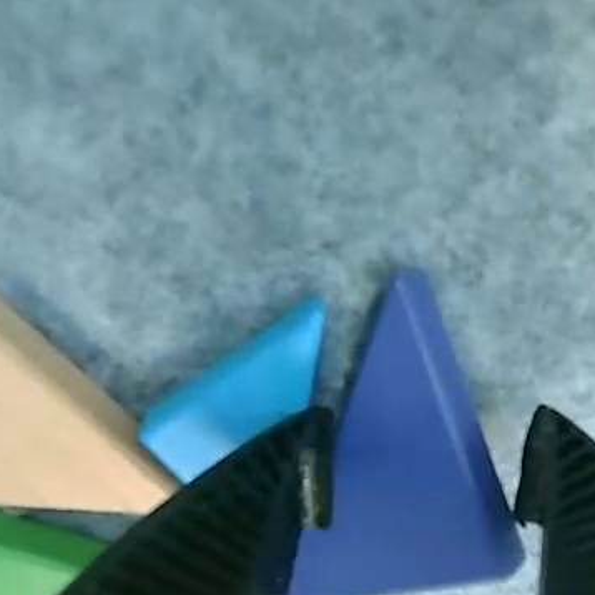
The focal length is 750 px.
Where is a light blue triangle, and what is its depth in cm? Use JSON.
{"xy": [226, 406], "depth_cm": 11.5}
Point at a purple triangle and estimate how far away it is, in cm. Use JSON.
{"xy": [422, 519], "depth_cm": 11.8}
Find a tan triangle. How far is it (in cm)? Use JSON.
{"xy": [57, 447], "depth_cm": 11.4}
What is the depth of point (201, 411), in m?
0.11
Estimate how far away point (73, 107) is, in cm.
10.6
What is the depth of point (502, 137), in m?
0.11
